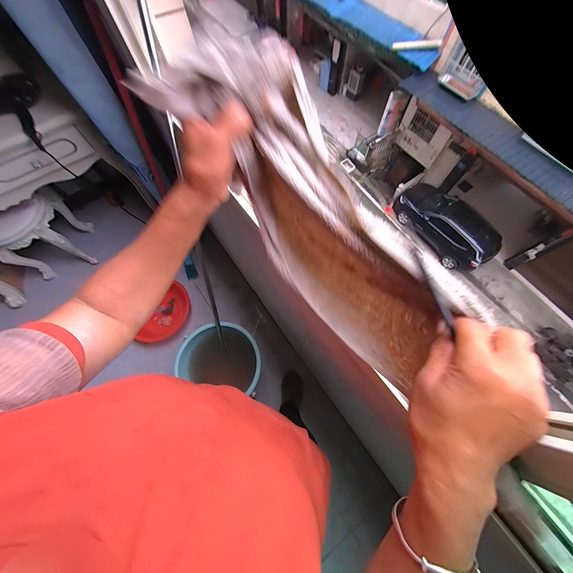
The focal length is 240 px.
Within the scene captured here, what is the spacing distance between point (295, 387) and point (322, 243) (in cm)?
103.6

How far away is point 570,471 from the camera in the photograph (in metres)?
0.167

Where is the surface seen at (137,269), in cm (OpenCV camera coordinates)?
(-18.2, -2.0, 29.4)

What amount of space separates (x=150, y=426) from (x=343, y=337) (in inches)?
8.72

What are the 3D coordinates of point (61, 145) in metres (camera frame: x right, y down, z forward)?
(-0.877, -0.550, 0.940)

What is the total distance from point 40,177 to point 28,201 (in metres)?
0.152

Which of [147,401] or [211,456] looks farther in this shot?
[147,401]

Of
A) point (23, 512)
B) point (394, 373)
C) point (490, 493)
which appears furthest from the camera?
point (394, 373)

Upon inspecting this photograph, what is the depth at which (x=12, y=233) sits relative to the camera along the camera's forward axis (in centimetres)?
108.9

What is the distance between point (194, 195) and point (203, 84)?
10.0cm

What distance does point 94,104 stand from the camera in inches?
29.29

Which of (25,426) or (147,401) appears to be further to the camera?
(147,401)

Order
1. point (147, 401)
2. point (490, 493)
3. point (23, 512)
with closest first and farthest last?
point (23, 512) → point (490, 493) → point (147, 401)

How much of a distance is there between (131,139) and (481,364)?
1171 mm

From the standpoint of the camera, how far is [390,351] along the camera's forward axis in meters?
0.297

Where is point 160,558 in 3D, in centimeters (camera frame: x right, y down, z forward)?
(-7.6, 16.3, 14.5)

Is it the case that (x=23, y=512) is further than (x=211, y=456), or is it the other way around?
(x=211, y=456)

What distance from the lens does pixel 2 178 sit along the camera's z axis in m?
0.905

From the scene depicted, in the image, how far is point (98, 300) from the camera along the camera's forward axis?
30.0cm

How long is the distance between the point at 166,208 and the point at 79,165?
1111 mm

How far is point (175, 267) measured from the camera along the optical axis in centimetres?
31.9

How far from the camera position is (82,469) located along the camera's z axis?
0.557 ft

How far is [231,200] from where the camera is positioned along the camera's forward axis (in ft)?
2.483
